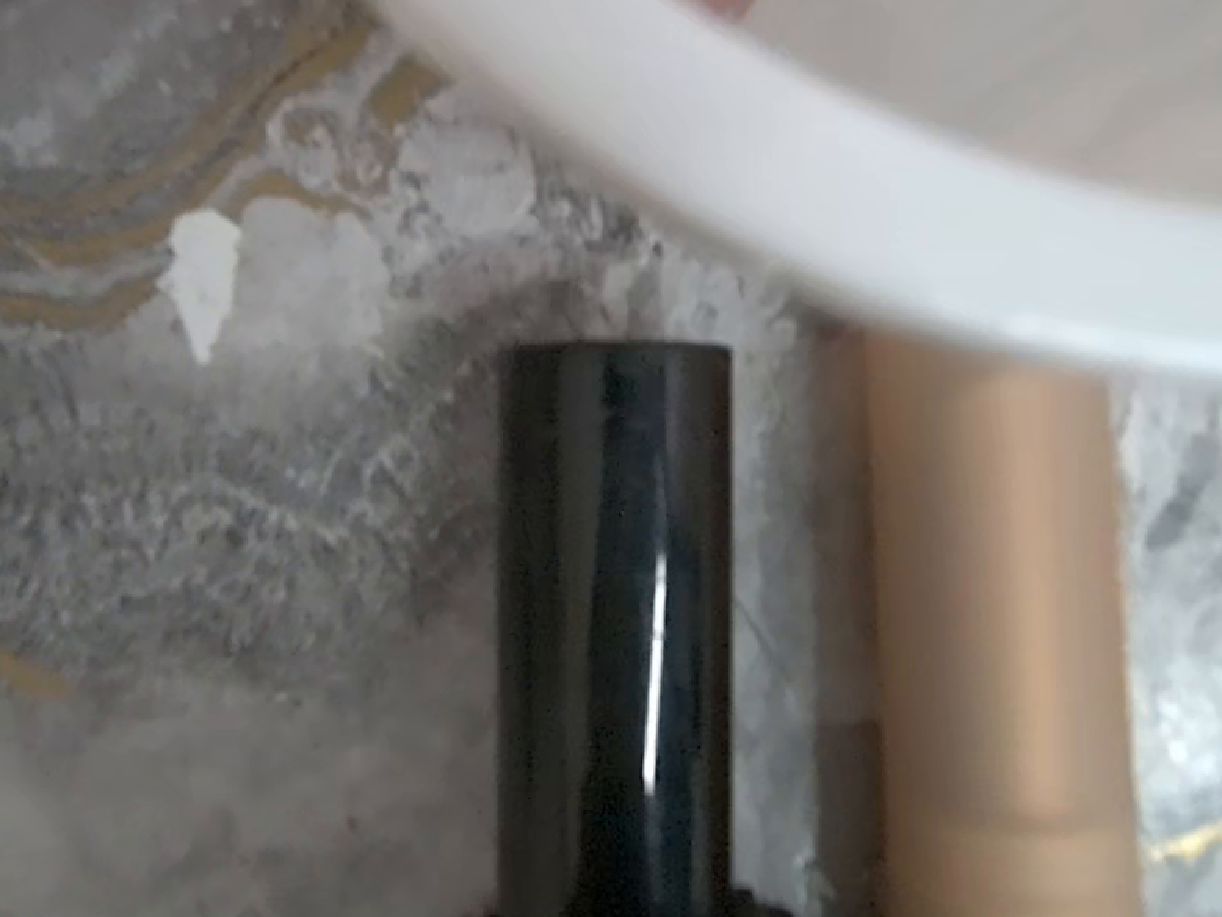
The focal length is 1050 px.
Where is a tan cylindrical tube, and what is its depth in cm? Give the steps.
Pixel: (1009, 819)
Edges: (883, 812), (1134, 802)
Size in the image = sqrt((1134 - 883)^2 + (812 - 802)^2) = 251 px
Actual size ≈ 1.9 cm
Distance from the camera = focal length * actual size / size in the image = 1050 * 1.9 / 251 = 7.9 cm
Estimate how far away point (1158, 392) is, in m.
0.102
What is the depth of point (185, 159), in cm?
9.6
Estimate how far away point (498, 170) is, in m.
0.098
